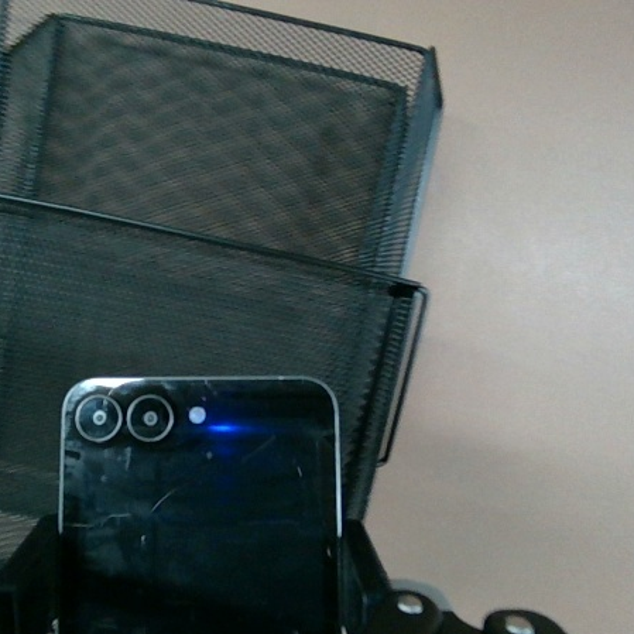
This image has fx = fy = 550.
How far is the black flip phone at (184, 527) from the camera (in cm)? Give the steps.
Real size ≈ 7.4 cm
Opposite edges: (60, 527), (339, 527)
Size in the image = 339 − 60 = 279 px
Depth = focal length × real size / size in the image = 550 × 7.4 / 279 = 14.6 cm
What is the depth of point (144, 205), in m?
0.385
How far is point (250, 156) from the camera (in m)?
0.378
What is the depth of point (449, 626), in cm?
10.6
